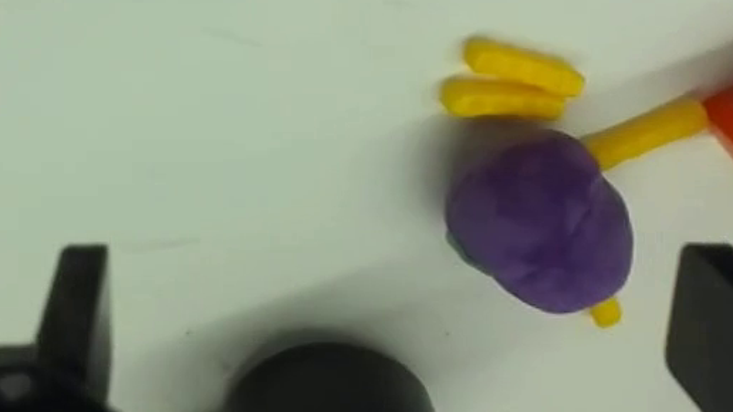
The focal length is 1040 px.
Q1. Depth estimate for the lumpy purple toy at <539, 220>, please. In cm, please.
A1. 44.9

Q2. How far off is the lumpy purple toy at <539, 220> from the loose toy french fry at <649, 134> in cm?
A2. 8.2

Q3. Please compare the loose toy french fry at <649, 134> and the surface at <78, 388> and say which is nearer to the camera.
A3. surface at <78, 388>

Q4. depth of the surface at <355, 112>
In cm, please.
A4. 47.0

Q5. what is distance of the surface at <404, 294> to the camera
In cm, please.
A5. 52.7

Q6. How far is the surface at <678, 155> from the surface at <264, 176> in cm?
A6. 19.4

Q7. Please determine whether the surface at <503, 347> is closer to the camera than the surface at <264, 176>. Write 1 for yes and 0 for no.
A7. 0

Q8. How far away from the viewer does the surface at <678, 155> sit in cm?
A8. 51.9

